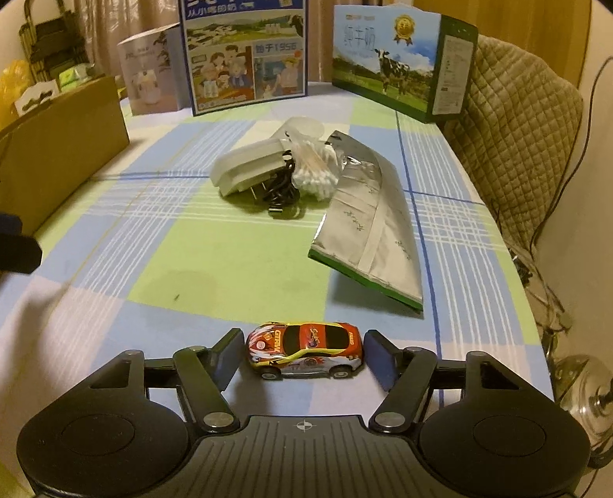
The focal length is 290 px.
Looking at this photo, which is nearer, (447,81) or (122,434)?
(122,434)

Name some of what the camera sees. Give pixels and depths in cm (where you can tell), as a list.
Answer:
- toy car (305, 357): 12.6 cm
- table (148, 237): 24.0 cm
- silver foil pouch (371, 237): 18.2 cm
- white box (246, 167): 23.9 cm
- black cable (281, 198)

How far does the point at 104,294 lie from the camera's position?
19.2 cm

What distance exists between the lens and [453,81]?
40.1cm

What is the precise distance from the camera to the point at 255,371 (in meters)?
0.151

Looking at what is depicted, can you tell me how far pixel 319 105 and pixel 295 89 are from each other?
70 mm

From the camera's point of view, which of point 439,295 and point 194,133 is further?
point 194,133

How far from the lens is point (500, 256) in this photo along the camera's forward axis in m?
0.222

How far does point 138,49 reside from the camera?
40.2 cm

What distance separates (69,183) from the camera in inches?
11.67

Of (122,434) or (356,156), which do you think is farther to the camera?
(356,156)

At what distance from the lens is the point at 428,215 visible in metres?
0.261

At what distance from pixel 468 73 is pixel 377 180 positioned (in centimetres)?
42.4

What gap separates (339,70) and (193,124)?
339 millimetres

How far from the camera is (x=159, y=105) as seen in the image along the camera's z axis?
1.626ft

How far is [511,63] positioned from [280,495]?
0.778m

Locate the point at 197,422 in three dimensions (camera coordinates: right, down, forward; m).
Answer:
(-0.024, 0.038, 0.054)

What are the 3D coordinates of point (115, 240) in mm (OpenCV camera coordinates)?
(-183, -11, 239)
